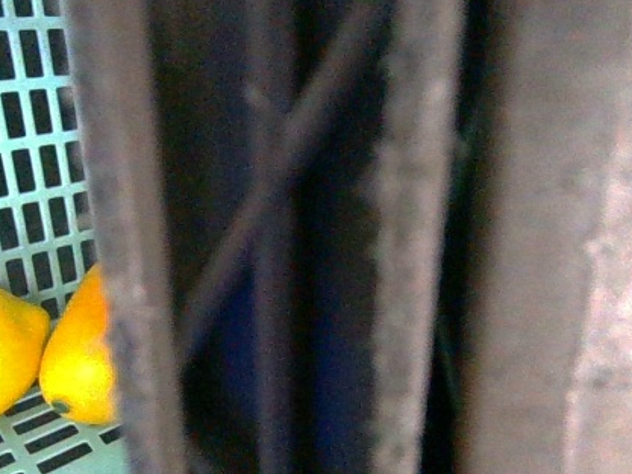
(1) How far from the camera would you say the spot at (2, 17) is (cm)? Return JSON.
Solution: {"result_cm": 27.3}
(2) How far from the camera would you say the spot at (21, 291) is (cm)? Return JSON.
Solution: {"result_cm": 29.4}
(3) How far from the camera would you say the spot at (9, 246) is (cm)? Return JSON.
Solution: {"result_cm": 28.8}
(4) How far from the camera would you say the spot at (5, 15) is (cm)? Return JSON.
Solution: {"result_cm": 27.4}
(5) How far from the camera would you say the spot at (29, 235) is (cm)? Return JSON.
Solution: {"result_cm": 29.4}
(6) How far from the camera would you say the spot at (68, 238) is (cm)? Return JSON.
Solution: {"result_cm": 30.8}
